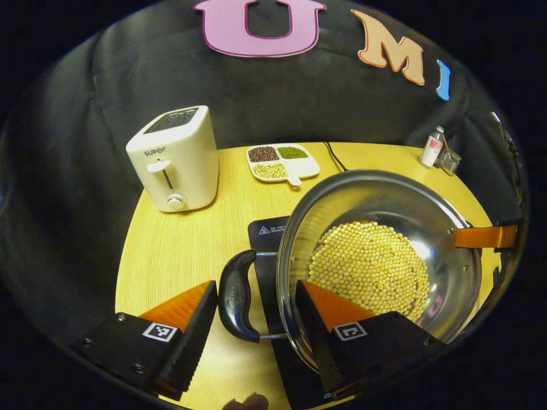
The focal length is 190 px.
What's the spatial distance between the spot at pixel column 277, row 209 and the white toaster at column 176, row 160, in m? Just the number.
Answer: 0.190
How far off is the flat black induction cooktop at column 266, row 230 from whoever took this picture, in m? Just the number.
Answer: 0.231
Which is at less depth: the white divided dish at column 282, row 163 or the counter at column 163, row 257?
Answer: counter
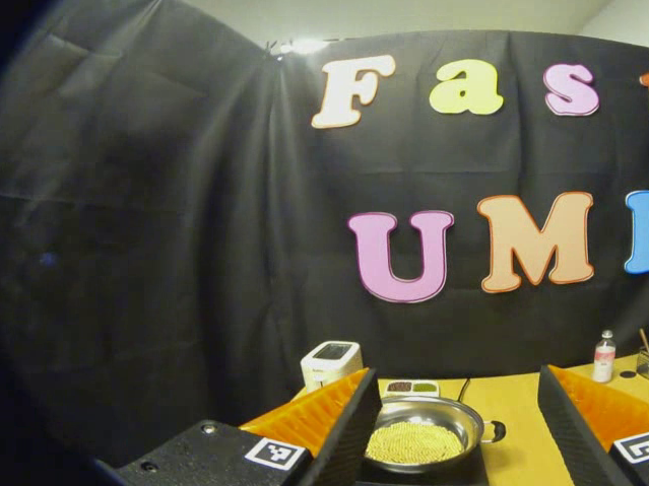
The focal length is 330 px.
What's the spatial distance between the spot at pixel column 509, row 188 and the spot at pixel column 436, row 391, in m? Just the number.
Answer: 0.692
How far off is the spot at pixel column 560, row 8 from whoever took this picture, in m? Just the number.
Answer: 0.828
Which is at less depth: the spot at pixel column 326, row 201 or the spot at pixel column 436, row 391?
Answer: spot at pixel column 436, row 391
